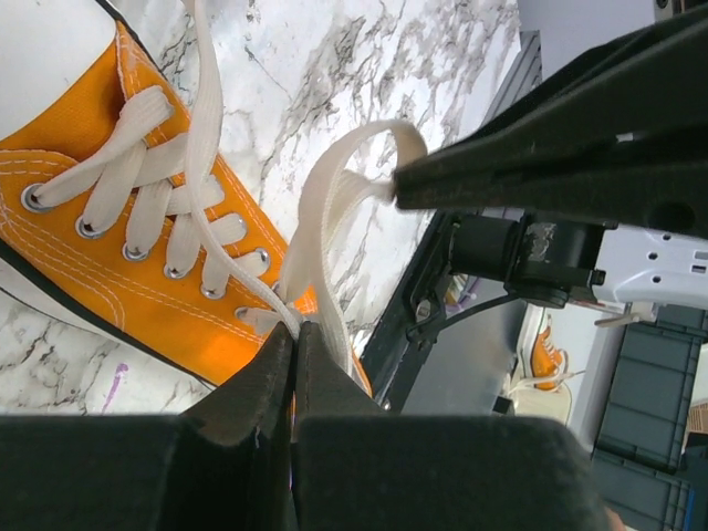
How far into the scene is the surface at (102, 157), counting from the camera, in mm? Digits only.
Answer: 130
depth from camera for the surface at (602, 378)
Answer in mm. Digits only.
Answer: 2285
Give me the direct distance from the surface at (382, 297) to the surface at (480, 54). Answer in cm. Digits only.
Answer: 27.4
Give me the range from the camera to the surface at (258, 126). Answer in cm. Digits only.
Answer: 25.1
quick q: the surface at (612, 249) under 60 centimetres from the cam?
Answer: yes
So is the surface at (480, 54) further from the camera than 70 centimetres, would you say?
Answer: no
